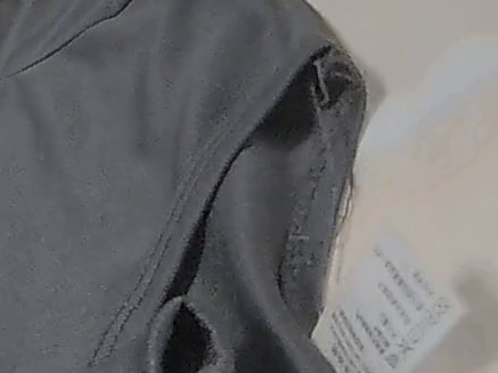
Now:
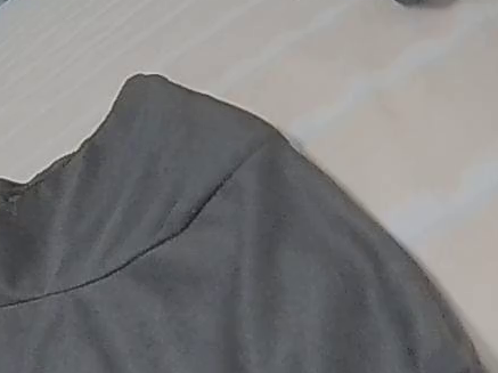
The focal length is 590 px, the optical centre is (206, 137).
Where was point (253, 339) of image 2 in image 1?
[162, 77]
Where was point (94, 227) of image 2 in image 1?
[42, 26]
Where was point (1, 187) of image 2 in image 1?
out of view
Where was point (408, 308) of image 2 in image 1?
[295, 32]
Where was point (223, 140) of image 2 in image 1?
out of view
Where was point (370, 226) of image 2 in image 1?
out of view
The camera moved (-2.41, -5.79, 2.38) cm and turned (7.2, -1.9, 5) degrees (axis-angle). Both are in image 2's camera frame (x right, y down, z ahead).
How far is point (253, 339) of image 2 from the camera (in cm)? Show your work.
Same point in image 1: (162, 77)
Lens distortion: too large to triangulate
Depth by eye ≈ 18.2 cm
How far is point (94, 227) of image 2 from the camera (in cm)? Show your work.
Same point in image 1: (42, 26)
Lens distortion: small
Corrected for the turn = (42, 26) rotated by (-7.2, 1.9, -5) degrees = (59, 115)
Shift in y = 115 − 227 = -112 px
Pixels from centre = 115 − 137 = -22 px
Depth = (focal length × move down − pixels from centre × move ahead) / shift = (590 × (-5.79) − (-22) × 2.38) / (-112) = (-3416.1 − (-52.36)) / (-112) = -3363.74 / (-112) = 30.0 cm
